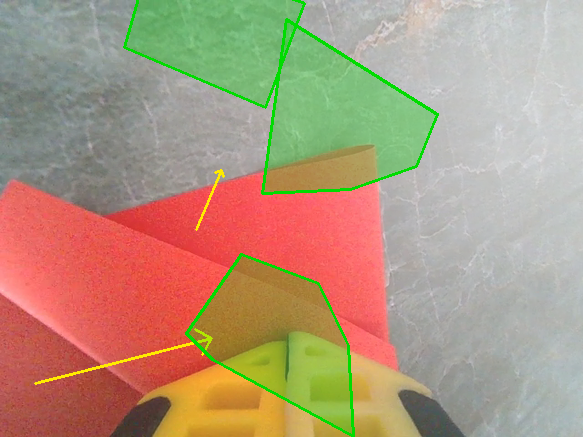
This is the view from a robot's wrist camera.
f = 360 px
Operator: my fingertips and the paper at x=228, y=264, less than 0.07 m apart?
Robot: yes
